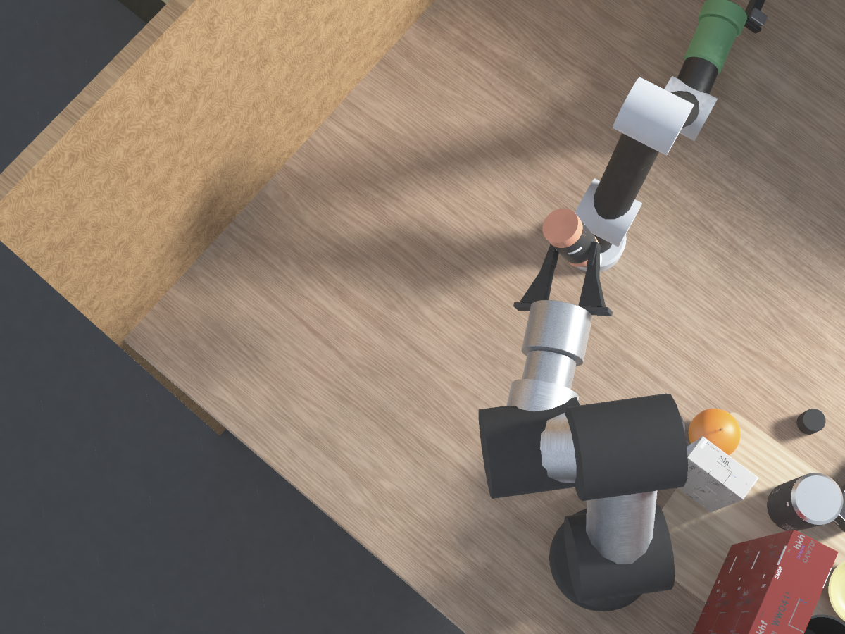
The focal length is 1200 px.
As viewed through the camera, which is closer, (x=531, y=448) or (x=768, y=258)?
(x=531, y=448)

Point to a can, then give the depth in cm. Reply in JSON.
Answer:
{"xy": [805, 502], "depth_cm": 151.8}

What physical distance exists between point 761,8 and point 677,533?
0.771 m

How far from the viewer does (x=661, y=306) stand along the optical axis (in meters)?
1.711

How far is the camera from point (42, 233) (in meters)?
1.299

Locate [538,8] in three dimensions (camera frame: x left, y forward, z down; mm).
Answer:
(-177, 1829, -472)

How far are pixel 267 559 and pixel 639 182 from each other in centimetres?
131.5

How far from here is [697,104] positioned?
1.654 metres

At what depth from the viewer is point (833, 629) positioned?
1.540 meters

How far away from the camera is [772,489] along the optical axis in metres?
1.638

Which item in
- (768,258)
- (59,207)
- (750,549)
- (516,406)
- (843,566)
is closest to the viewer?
(59,207)

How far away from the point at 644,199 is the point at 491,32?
0.348 m

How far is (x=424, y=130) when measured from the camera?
178.0 cm

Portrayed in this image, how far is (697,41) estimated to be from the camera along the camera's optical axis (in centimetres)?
170.9

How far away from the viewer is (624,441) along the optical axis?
4.178 ft

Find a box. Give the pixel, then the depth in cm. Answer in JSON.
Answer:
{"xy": [715, 477], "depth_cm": 147.3}

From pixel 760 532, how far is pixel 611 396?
27.2 centimetres

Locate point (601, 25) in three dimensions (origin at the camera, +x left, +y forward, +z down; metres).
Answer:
(-0.272, 1.821, -0.443)

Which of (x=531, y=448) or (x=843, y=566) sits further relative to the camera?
(x=843, y=566)
